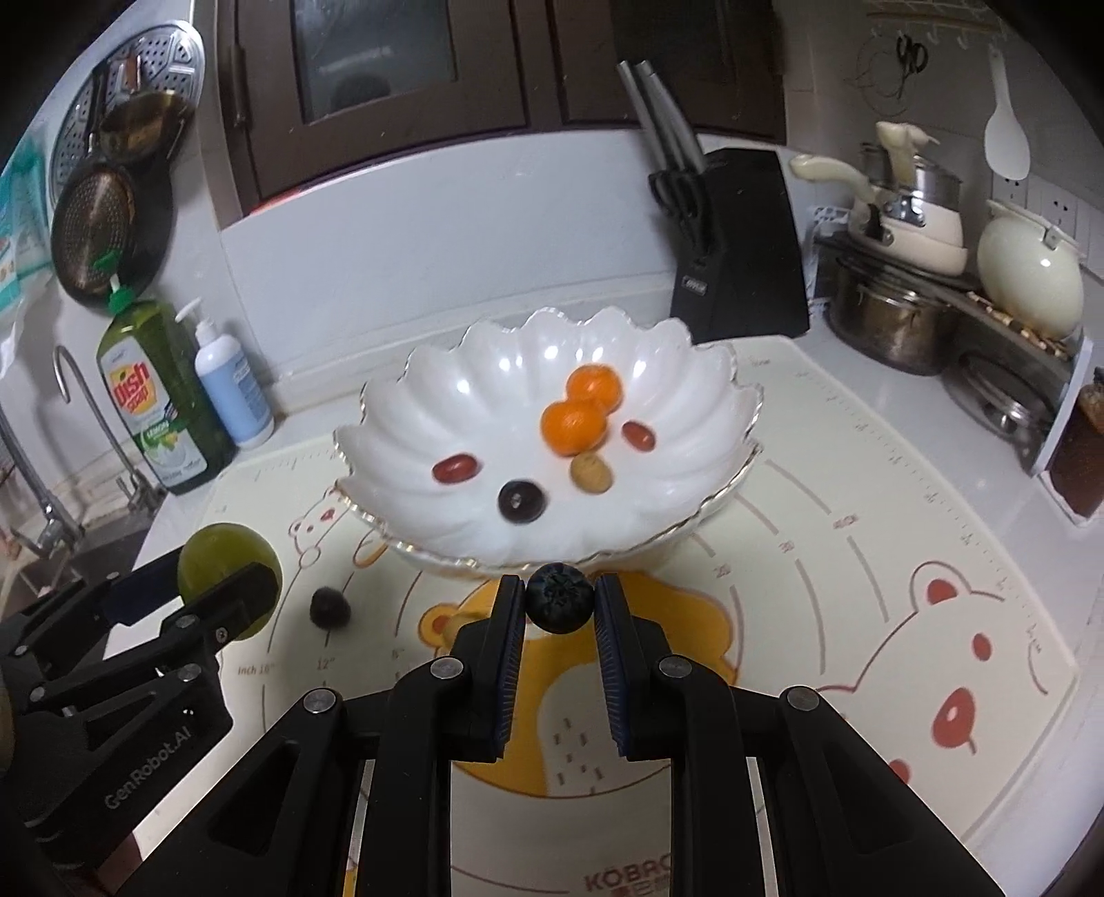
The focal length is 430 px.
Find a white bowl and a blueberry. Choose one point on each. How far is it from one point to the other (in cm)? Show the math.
White bowl: pixel (415, 387), depth ≈ 34.1 cm
Blueberry: pixel (561, 597), depth ≈ 11.6 cm
Difference across the image ≈ 16.3 cm
Depth difference = 34.1 - 11.6 = 22.5 cm
Straight-line distance = sqrt(difference across the image^2 + depth difference^2) = sqrt(16.3^2 + 22.5^2) = 27.8 cm
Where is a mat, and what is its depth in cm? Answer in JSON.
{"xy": [863, 566], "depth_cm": 21.8}
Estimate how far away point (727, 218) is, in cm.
33.6
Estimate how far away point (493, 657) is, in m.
0.081
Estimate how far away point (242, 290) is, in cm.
35.2
